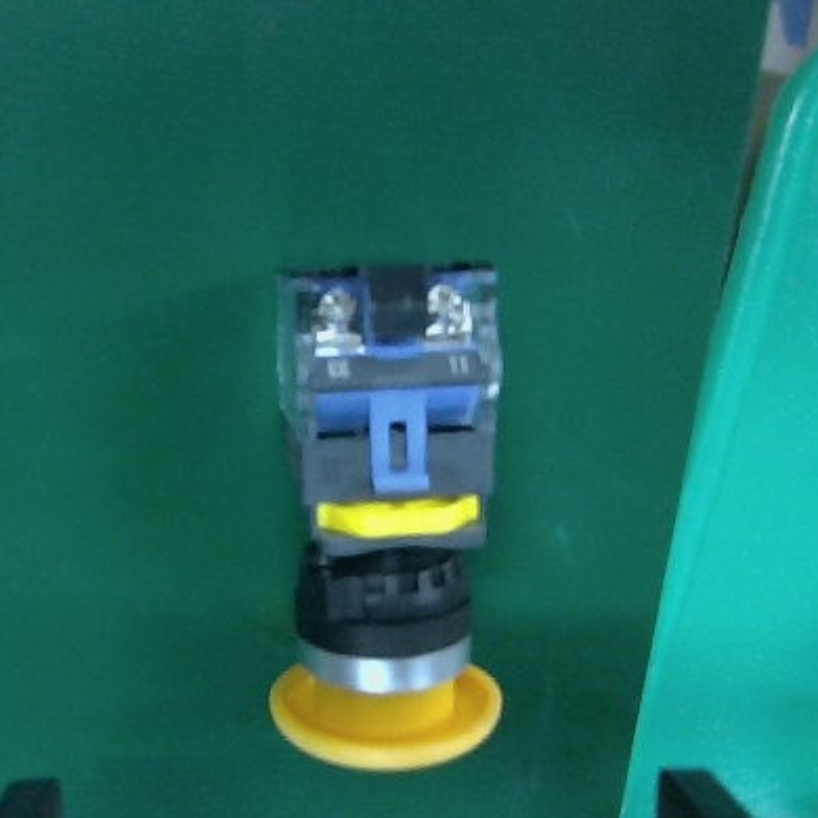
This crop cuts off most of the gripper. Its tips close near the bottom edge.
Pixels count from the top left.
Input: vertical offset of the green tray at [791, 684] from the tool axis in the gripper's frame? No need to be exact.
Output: 2 centimeters down
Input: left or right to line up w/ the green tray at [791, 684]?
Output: Right
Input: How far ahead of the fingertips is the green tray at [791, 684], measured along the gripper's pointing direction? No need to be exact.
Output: Around 11 centimeters
